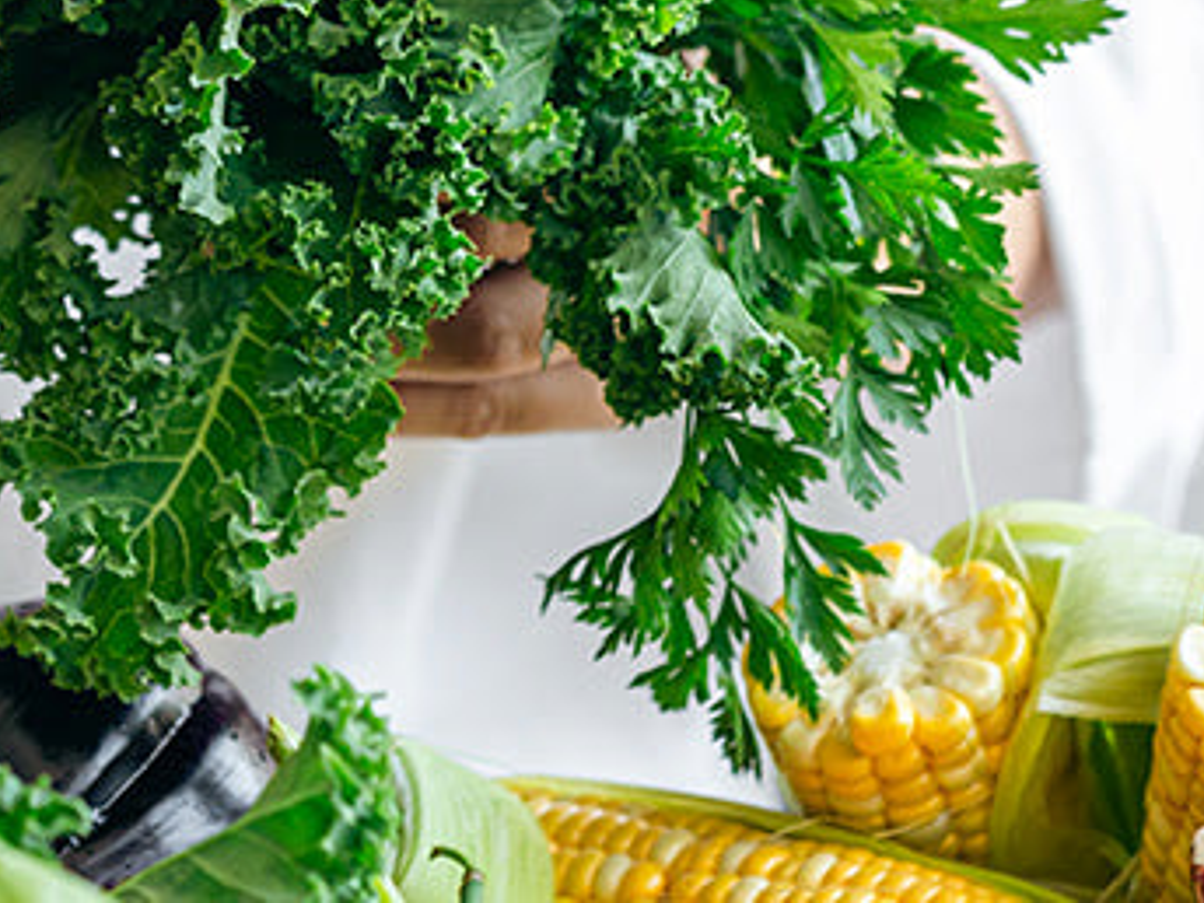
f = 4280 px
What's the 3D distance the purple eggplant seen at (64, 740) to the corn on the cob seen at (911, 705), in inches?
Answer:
Close to 6.2 in.
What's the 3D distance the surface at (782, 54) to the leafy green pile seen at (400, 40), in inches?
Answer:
Close to 3.4 in.
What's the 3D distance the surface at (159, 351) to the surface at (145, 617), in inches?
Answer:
Close to 1.8 in.
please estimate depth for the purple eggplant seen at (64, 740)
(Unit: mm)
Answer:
About 755 mm from the camera.
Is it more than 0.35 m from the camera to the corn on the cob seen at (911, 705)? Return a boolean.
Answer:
True
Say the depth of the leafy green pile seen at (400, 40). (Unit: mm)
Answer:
Around 730 mm.
